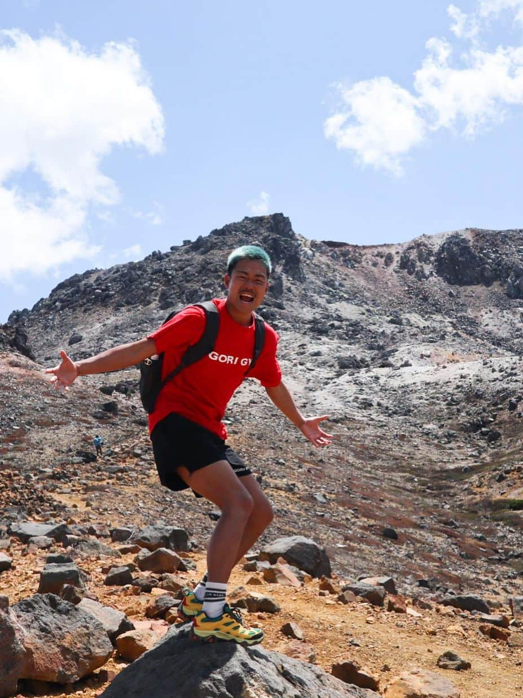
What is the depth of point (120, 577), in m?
8.22
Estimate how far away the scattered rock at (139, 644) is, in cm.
573.8
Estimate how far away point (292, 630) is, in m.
6.91
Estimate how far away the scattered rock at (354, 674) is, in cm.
587.5
